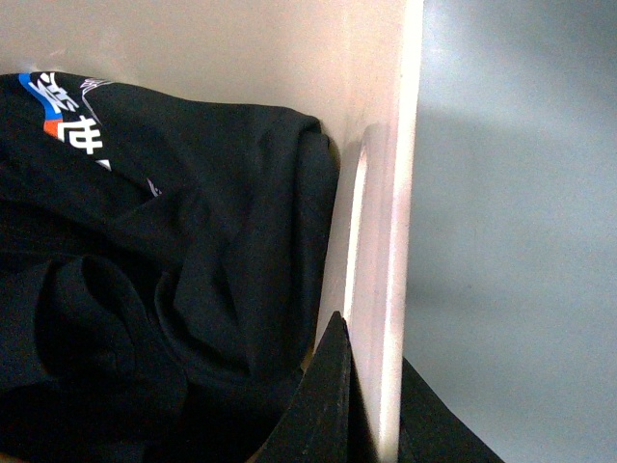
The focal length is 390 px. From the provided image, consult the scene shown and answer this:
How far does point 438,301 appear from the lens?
1.090 feet

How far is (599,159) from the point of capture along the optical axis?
36.6cm

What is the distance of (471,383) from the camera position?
31.7 centimetres

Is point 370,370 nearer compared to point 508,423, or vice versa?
point 370,370

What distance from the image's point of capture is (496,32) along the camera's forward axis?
1.301 feet

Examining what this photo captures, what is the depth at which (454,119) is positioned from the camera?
373mm

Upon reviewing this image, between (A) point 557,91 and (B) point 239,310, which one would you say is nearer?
(B) point 239,310

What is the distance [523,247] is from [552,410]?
0.451ft

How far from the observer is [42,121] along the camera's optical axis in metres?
0.244

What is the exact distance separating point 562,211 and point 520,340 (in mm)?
128

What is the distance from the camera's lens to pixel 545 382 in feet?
1.045

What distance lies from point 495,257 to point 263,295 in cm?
24.6

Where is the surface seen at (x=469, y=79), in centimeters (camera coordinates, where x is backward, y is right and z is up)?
(-38.4, 16.1, 15.8)

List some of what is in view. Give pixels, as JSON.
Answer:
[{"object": "hamper wall", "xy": [381, 194]}]

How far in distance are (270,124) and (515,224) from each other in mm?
256

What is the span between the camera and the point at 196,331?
206mm

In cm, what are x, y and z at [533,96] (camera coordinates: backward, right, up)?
(-38.0, 22.5, 13.9)

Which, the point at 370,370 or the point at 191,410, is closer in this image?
the point at 370,370
